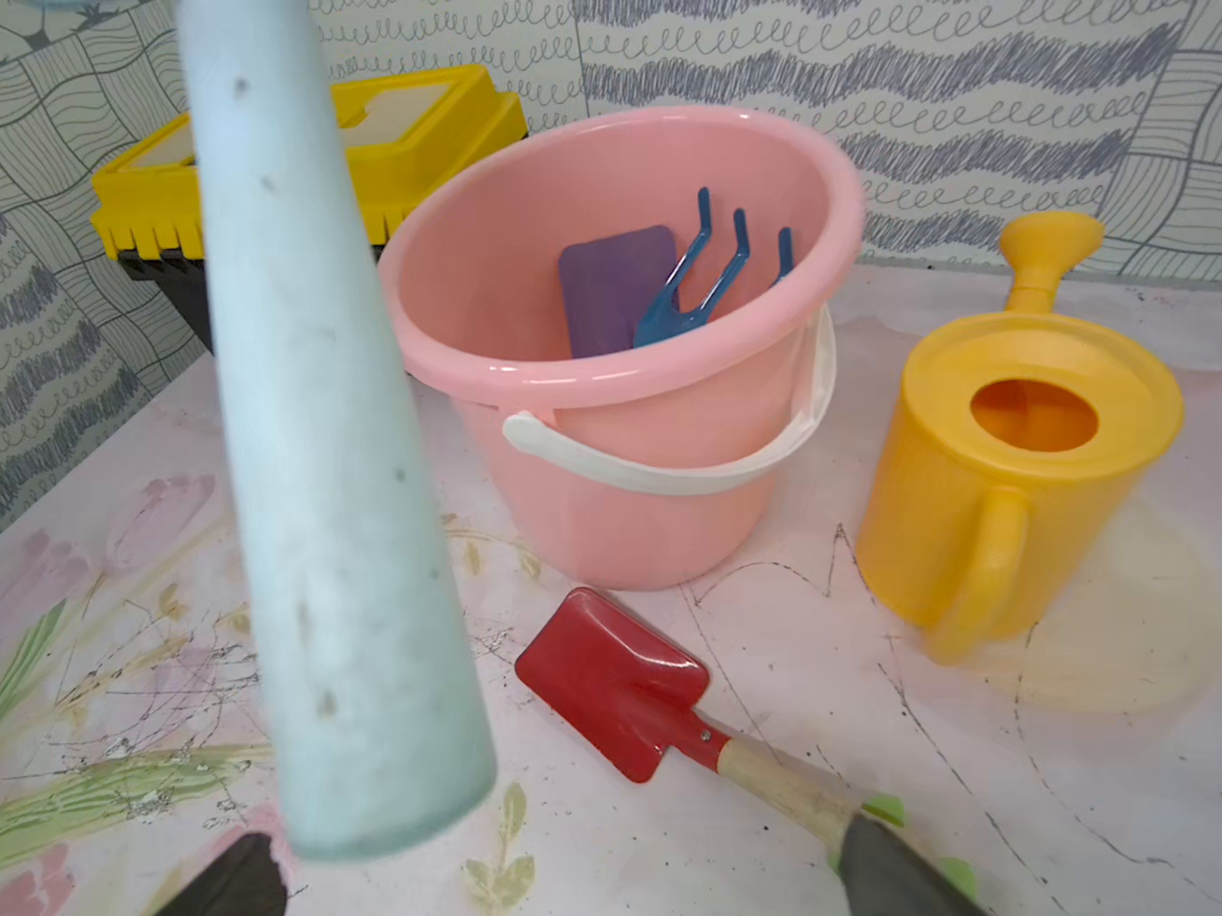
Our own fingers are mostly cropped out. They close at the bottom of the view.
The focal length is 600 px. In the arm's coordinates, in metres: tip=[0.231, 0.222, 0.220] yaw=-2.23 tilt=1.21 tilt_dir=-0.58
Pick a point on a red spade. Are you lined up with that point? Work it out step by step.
Red spade: pixel (613, 682)
Spot straight below the gripper: (557, 862)
Error right in the image ~ -0.009 m (as if seen from straight overhead; perspective puts the point's pixel right of the landing spot)
Error up in the image ~ 0.134 m
Image right, in the arm's axes = (cos(yaw), sin(yaw)) = (cos(-2.23), sin(-2.23)) = (-0.612, -0.790)
Image up, in the arm's axes = (-sin(yaw), cos(yaw)) = (0.790, -0.612)
Move = error right * image right + error up * image up = -0.009 * (-0.612, -0.790) + 0.134 * (0.790, -0.612) = (0.111, -0.075) m
New position = tip + move = (0.231, 0.222) + (0.111, -0.075) = (0.342, 0.147) m
Length of the move = sqrt(0.111**2 + (-0.075)**2) = 0.134 m
Lined up (within 0.02 m)? 0.134 >= 0.02, so no
